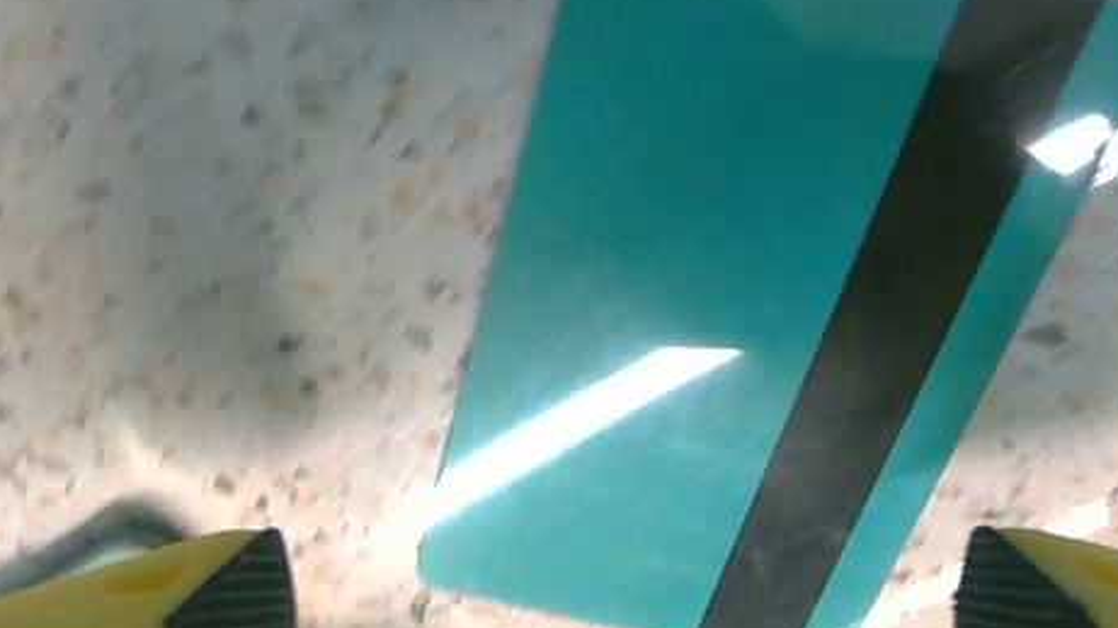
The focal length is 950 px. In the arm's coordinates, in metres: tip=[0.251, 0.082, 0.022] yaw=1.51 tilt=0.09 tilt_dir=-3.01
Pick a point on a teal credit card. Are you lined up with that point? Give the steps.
Teal credit card: pixel (820, 129)
Where the gripper would land: (627, 482)
Gap right in the image ≈ 0.020 m
Gap up in the image ≈ 0.041 m
Image right, in the arm's axes = (cos(yaw), sin(yaw)) = (cos(1.51), sin(1.51)) = (0.061, 0.998)
Image up, in the arm's axes = (-sin(yaw), cos(yaw)) = (-0.998, 0.061)
Move = gap right × image right + gap up × image up = 0.020 × (0.061, 0.998) + 0.041 × (-0.998, 0.061) = (-0.040, 0.022) m
Goal = tip + move = (0.251, 0.082) + (-0.040, 0.022) = (0.211, 0.104) m
Length of the move = √((-0.040)² + 0.022²) = 0.046 m
Lined up (within 0.02 m)? 0.046 ≥ 0.02, so no
